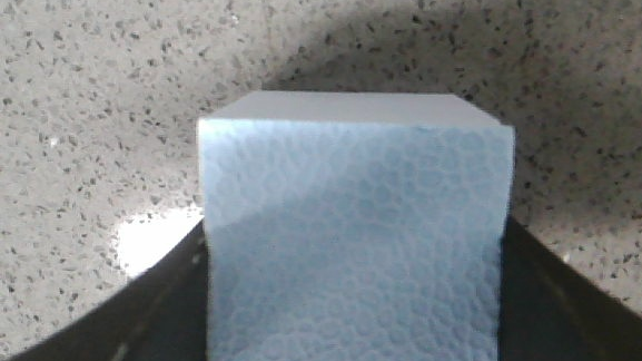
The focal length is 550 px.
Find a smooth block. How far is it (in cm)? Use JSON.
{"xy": [357, 206], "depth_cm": 10.2}
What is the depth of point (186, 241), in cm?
10.1
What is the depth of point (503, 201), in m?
0.10
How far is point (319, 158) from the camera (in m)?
0.10
